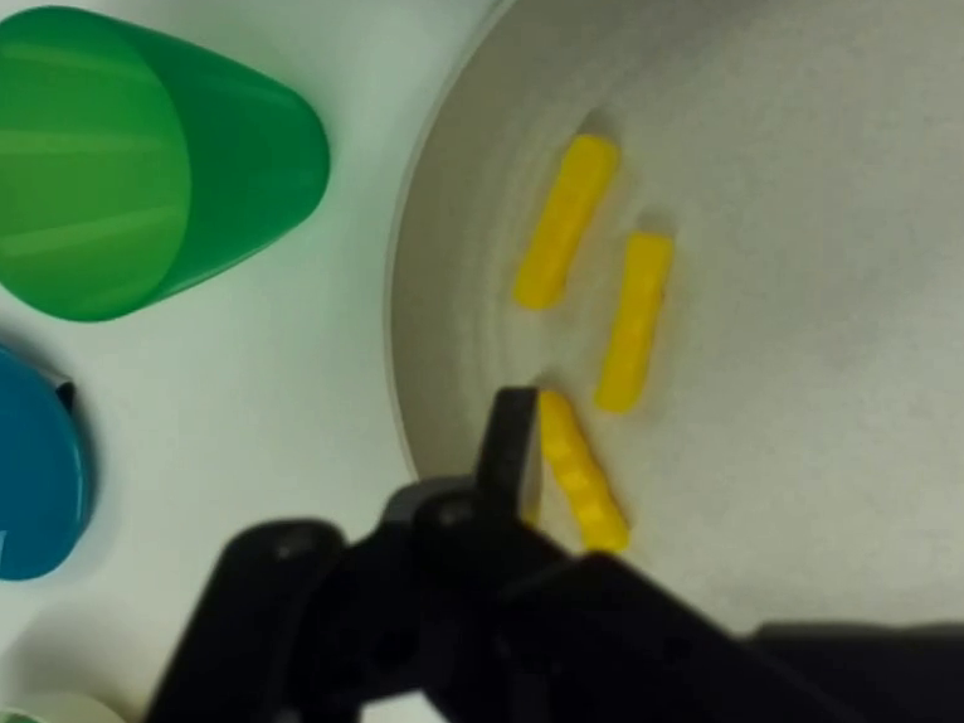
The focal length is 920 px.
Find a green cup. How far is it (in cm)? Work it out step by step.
Position in the image: (140, 158)
Edges: (79, 320), (173, 38)
Span in the image = √((173 - 79)² + (320 - 38)²) = 297 px
Actual span ≈ 7.5 cm
Depth = focal length × actual span / span in the image = 920 × 7.5 / 297 = 23.2 cm
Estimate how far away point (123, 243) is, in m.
0.23
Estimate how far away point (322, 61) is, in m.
0.29
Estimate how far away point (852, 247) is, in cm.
24.8
